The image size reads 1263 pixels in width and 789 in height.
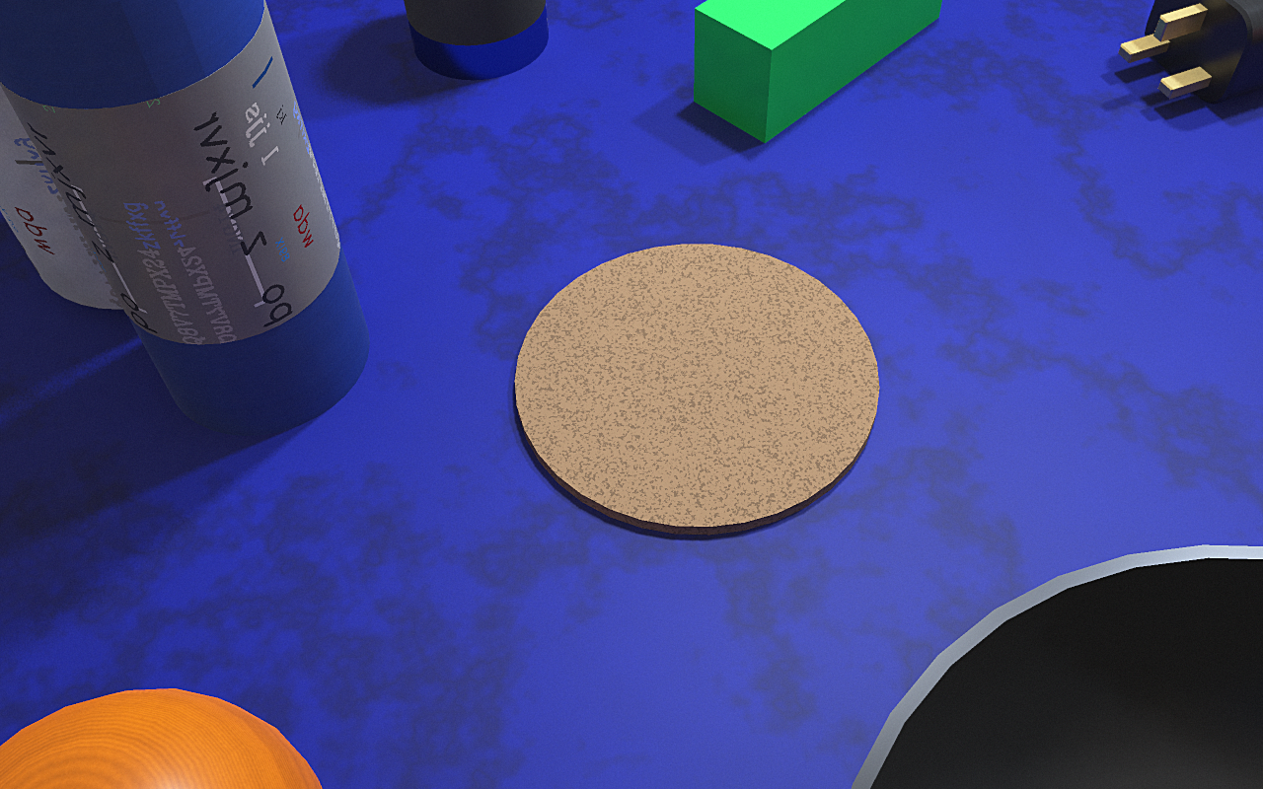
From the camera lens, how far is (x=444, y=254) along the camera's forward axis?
1.236ft

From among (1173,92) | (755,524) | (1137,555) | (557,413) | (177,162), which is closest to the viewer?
(1137,555)

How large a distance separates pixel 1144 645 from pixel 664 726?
0.353ft

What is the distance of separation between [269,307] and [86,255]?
3.10 inches

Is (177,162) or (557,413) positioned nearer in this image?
(177,162)

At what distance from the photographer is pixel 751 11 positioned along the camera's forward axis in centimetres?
38.9

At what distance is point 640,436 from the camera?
1.066 ft

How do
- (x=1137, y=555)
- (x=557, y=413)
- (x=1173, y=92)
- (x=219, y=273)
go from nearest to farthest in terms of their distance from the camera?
(x=1137, y=555), (x=219, y=273), (x=557, y=413), (x=1173, y=92)

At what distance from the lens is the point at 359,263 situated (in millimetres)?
376

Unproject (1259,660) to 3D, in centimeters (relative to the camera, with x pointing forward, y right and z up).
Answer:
(24.9, 13.3, -5.6)

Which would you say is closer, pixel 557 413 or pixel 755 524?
pixel 755 524

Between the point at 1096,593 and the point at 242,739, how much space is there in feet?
0.553

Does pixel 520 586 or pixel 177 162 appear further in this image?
pixel 520 586

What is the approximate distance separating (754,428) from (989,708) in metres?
0.109

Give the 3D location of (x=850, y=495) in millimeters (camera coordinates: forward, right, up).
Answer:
(316, 59, -27)

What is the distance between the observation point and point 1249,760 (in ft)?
0.828

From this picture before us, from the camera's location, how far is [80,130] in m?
0.249

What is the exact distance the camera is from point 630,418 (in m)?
0.329

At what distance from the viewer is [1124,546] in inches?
11.94

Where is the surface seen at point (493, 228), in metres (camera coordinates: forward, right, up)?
(0.384, -0.045, 0.054)

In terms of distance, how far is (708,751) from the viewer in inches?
10.76

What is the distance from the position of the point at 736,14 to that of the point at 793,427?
14.9cm

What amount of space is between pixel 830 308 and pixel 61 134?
0.210 metres
